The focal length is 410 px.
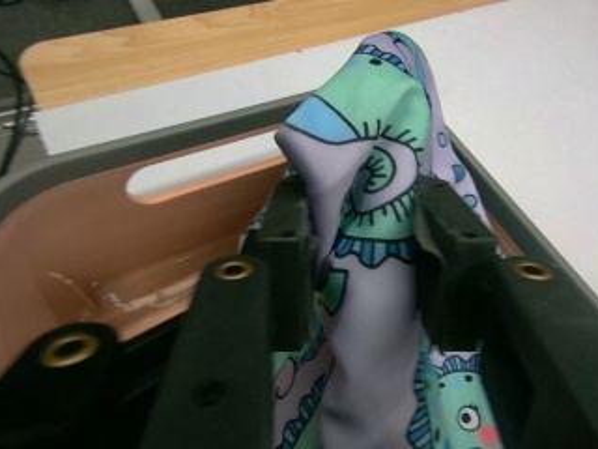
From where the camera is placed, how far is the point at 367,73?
10.2 centimetres

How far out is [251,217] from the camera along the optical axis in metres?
0.241

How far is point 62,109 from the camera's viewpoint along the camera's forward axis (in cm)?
28.9

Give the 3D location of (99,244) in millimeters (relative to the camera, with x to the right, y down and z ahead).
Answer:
(-96, 10, 205)

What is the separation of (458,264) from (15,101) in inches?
57.62

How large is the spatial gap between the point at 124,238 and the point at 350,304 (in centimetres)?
15.3

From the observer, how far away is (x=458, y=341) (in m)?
0.080

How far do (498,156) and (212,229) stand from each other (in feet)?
0.759

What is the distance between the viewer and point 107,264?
21.9 cm

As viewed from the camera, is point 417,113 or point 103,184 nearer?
point 417,113

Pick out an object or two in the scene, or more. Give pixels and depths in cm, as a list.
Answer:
- patterned cloth (374, 167): 9.8 cm

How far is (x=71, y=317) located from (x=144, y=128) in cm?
13.4

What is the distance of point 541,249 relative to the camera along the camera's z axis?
0.169m

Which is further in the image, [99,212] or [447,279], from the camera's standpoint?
[99,212]

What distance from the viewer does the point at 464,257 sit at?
0.075m

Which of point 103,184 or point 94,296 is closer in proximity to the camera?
point 103,184

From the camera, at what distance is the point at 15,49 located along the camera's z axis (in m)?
1.294

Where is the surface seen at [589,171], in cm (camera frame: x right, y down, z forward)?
(24.4, -4.5, 32.1)
